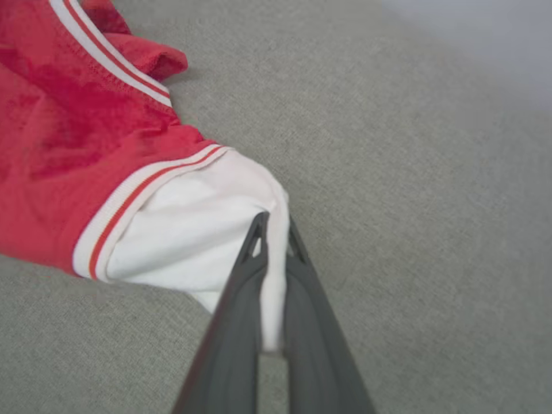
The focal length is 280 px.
<question>If I'm looking through this camera, how far away is point 441,77? Roughly is fine.</question>
<answer>0.24 m</answer>
<question>point 18,269 further than 0.07 m from cam
Write 1 for yes and 0 for no.</question>
<answer>1</answer>
<question>What's the length of the vector from point 448,384 to point 226,104? Roughly is fine.</question>
<answer>0.24 m</answer>
<question>quick check: point 199,39 or point 33,287 closer to cam?</question>
<answer>point 33,287</answer>
<question>Of point 448,384 and point 433,148, which has the smaller depth?</question>
<answer>point 448,384</answer>
<question>Between point 33,287 and point 433,148, what's the distance? Roughly is fine.</question>
<answer>0.30 m</answer>
<question>So how far away from us is point 226,104 in this picture? Roughly is fine.</question>
<answer>0.21 m</answer>
